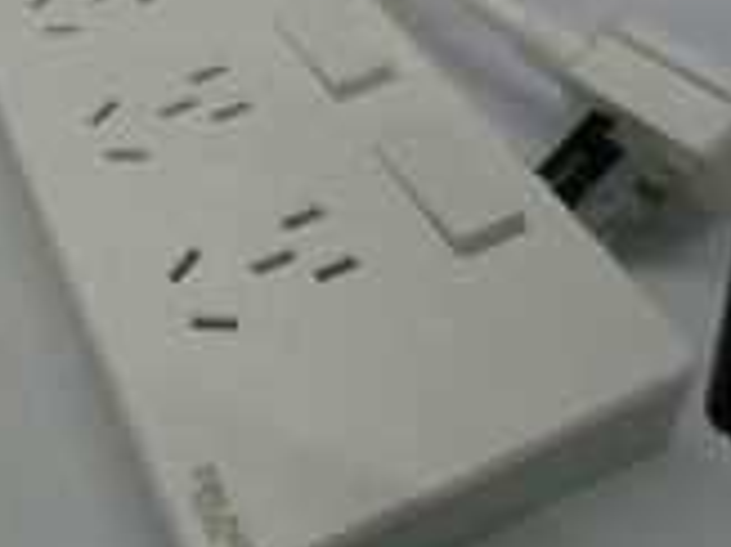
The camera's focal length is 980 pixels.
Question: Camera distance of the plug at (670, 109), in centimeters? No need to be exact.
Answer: 19 centimeters.

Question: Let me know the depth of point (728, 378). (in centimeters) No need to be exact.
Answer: 10 centimeters.

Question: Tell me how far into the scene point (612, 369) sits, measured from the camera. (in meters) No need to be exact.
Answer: 0.16 meters.

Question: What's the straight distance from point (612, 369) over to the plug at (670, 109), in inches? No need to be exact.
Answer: 2 inches.

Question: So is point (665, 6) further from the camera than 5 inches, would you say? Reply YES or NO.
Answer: YES.

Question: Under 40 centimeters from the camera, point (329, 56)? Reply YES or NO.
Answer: YES.

